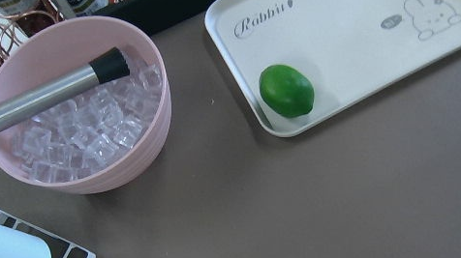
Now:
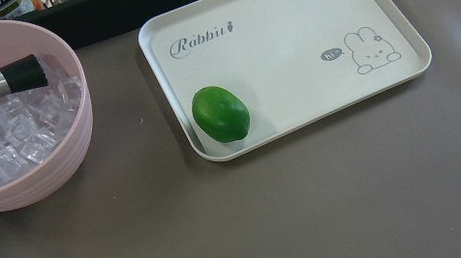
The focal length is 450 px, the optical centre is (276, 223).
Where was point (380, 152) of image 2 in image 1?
[444, 119]
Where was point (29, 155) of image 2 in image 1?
[120, 140]
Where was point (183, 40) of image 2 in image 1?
[246, 19]
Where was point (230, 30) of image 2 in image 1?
[290, 6]
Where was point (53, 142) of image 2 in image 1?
[140, 128]
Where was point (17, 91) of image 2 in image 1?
[104, 82]
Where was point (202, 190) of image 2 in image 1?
[272, 165]
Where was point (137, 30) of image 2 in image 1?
[201, 14]
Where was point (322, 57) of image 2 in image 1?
[382, 25]
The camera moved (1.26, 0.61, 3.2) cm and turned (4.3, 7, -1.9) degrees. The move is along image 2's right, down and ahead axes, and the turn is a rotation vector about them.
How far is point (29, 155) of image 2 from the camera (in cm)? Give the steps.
Match in image 1: (120, 140)
Lens distortion: small
With the camera's turn undone = (120, 140) rotated by (-4.3, -7, 1.9) degrees = (60, 165)
Parallax in x = 60 − 29 = 31 px
Pixels from centre = 60 − 276 = -216 px
Depth = (focal length × move right − pixels from centre × move ahead) ÷ parallax = (450 × 1.26 − (-216) × 3.2) ÷ 31 = (567 − (-691.2)) ÷ 31 = 1258.2 ÷ 31 = 40.6 cm
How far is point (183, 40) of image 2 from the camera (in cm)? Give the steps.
Match in image 1: (246, 19)
Lens distortion: small
With the camera's turn undone = (246, 19) rotated by (-4.3, -7, 1.9) degrees = (198, 54)
Parallax in x = 198 − 183 = 15 px
Pixels from centre = 198 − 276 = -78 px
Depth = (focal length × move right − pixels from centre × move ahead) ÷ parallax = (450 × 1.26 − (-78) × 3.2) ÷ 15 = (567 − (-249.6)) ÷ 15 = 816.6 ÷ 15 = 54.4 cm
